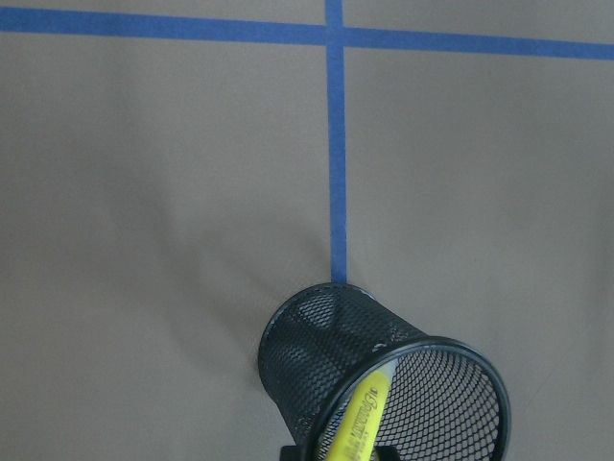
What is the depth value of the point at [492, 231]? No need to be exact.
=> 29 centimeters
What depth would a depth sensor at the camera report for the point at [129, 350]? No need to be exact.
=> 23 centimeters
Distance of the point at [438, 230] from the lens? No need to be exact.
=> 28 centimeters
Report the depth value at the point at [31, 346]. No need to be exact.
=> 21 centimeters
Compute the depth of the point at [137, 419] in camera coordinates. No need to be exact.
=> 23 centimeters
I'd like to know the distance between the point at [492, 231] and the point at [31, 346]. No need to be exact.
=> 27 centimeters
